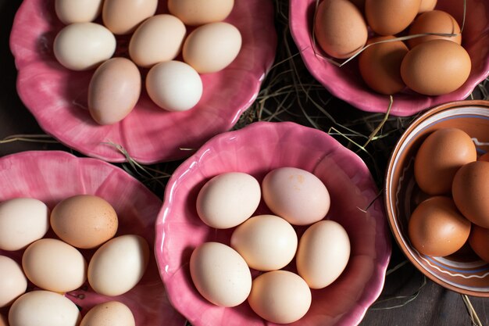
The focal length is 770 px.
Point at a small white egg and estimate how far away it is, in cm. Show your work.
Pixel: (83, 45)
Endpoints: (53, 50), (115, 41)
Size in the image = sqrt((115 - 53)^2 + (50 - 41)^2) = 63 px
Physical size: about 5.3 cm
Depth = focal length * physical size / size in the image = 770 * 5.3 / 63 = 64.8 cm
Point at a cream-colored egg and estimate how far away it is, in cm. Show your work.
Pixel: (295, 195)
Endpoints: (263, 179), (327, 211)
Size in the image = sqrt((327 - 263)^2 + (211 - 179)^2) = 72 px
Physical size: about 5.7 cm
Depth = focal length * physical size / size in the image = 770 * 5.7 / 72 = 61.0 cm
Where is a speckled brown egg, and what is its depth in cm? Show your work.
Pixel: (442, 159)
Endpoints: (421, 189), (462, 130)
Size in the image = sqrt((462 - 421)^2 + (189 - 130)^2) = 72 px
Physical size: about 5.6 cm
Depth = focal length * physical size / size in the image = 770 * 5.6 / 72 = 59.9 cm
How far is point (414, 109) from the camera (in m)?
0.629
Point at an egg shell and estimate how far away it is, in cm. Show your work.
Pixel: (436, 67)
Endpoints: (401, 73), (470, 61)
Size in the image = sqrt((470 - 401)^2 + (73 - 61)^2) = 70 px
Physical size: about 5.6 cm
Depth = focal length * physical size / size in the image = 770 * 5.6 / 70 = 61.6 cm
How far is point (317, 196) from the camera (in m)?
0.608
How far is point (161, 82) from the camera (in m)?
0.638
